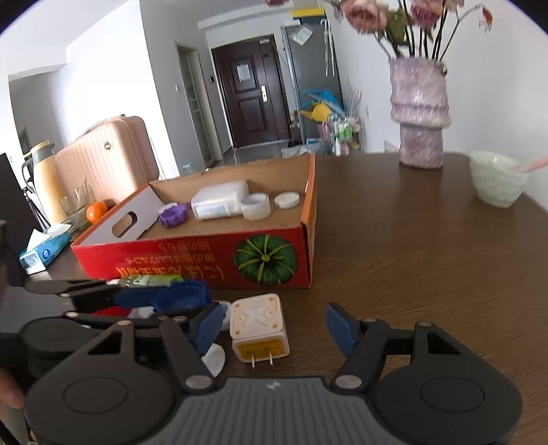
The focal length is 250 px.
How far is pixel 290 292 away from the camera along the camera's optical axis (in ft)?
0.801

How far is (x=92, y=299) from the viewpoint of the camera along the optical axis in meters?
0.163

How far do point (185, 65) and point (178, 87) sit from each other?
2.180 ft

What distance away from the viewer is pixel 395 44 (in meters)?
0.330

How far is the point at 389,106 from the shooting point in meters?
1.145

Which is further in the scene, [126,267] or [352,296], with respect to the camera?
[126,267]

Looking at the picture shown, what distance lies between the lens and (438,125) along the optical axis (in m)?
0.391

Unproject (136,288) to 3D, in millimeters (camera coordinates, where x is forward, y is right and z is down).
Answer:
(199, -122, 36)

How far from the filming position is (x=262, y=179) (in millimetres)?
421

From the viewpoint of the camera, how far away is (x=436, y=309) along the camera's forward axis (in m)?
0.189

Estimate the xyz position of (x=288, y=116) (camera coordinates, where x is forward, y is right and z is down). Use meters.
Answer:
(4.261, 0.236, -2.409)

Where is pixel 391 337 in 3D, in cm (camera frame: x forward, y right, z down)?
(8.4, 4.3, 3.3)

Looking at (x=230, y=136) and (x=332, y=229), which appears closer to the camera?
(x=332, y=229)

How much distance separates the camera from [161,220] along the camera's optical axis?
41.3 cm

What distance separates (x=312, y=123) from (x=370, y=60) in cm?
152.7

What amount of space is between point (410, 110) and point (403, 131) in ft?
0.189

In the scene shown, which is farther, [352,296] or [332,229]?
[332,229]

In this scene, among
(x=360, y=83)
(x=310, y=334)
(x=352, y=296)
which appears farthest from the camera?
(x=360, y=83)

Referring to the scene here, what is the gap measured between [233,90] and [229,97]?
6.01 inches

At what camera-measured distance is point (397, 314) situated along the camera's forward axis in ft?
0.644

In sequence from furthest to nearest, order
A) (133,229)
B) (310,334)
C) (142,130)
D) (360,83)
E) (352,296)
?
(360,83), (142,130), (133,229), (352,296), (310,334)

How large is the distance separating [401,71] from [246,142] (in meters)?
4.637

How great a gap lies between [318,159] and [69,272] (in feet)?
2.020
